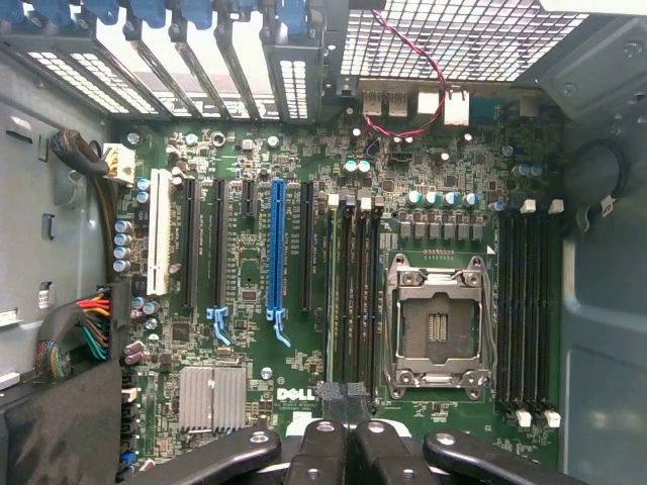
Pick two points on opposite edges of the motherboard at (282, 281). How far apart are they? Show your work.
Physical span ≈ 31.0 cm
Edges: (128, 281), (559, 283)
Span in pixels = √((559 - 128)² + (283 - 281)²) = 431 px
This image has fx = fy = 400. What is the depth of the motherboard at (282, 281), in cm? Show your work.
Depth = focal length · physical span / span in pixels = 400 · 31.0 / 431 = 28.8 cm
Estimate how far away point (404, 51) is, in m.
0.220
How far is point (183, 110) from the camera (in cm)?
27.2
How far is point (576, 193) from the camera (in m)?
0.275
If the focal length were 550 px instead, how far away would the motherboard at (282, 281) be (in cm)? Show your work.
Depth = focal length · physical span / span in pixels = 550 · 31.0 / 431 = 39.6 cm
